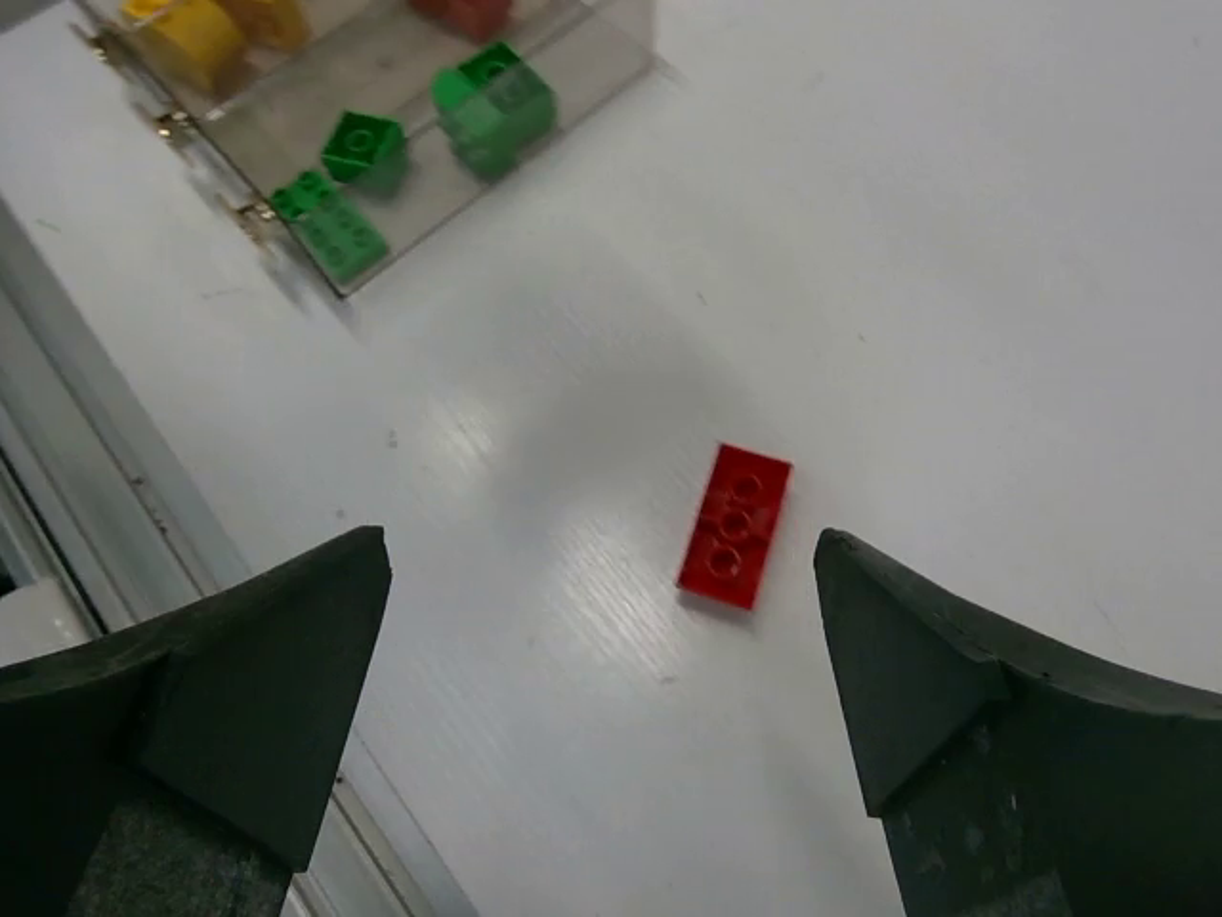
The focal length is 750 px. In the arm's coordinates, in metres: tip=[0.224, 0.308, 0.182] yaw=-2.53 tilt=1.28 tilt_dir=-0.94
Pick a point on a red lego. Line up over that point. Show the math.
Red lego: at (745, 495)
Spot straight below the gripper: (648, 664)
Offset right in the picture ≈ 0.041 m
Offset up in the picture ≈ 0.064 m
Picture right, in the arm's axes = (cos(yaw), sin(yaw)) = (cos(-2.53), sin(-2.53)) = (-0.819, -0.574)
Picture up, in the arm's axes = (-sin(yaw), cos(yaw)) = (0.574, -0.819)
Move = offset right × picture right + offset up × picture up = 0.041 × (-0.819, -0.574) + 0.064 × (0.574, -0.819) = (0.003, -0.076) m
Goal = tip + move = (0.224, 0.308) + (0.003, -0.076) = (0.227, 0.232) m
Distance to move = √(0.003² + (-0.076)²) = 0.076 m
Already lined up (within 0.02 m)? 0.076 ≥ 0.02, so no
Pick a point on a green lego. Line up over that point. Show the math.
Green lego: at (493, 104)
Spot straight below the gripper: (648, 664)
Offset right in the picture ≈ -0.068 m
Offset up in the picture ≈ 0.249 m
Picture right, in the arm's axes = (cos(yaw), sin(yaw)) = (cos(-2.53), sin(-2.53)) = (-0.819, -0.574)
Picture up, in the arm's axes = (-sin(yaw), cos(yaw)) = (0.574, -0.819)
Move = offset right × picture right + offset up × picture up = -0.068 × (-0.819, -0.574) + 0.249 × (0.574, -0.819) = (0.199, -0.165) m
Goal = tip + move = (0.224, 0.308) + (0.199, -0.165) = (0.423, 0.143) m
Distance to move = √(0.199² + (-0.165)²) = 0.259 m
Already lined up (within 0.02 m)? 0.259 ≥ 0.02, so no
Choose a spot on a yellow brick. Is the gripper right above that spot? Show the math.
Yellow brick: at (188, 39)
Spot straight below the gripper: (648, 664)
Offset right in the picture ≈ -0.239 m
Offset up in the picture ≈ 0.316 m
Picture right, in the arm's axes = (cos(yaw), sin(yaw)) = (cos(-2.53), sin(-2.53)) = (-0.819, -0.574)
Picture up, in the arm's axes = (-sin(yaw), cos(yaw)) = (0.574, -0.819)
Move = offset right × picture right + offset up × picture up = -0.239 × (-0.819, -0.574) + 0.316 × (0.574, -0.819) = (0.377, -0.122) m
Goal = tip + move = (0.224, 0.308) + (0.377, -0.122) = (0.601, 0.186) m
Distance to move = √(0.377² + (-0.122)²) = 0.396 m
Lined up (within 0.02 m)? 0.396 ≥ 0.02, so no
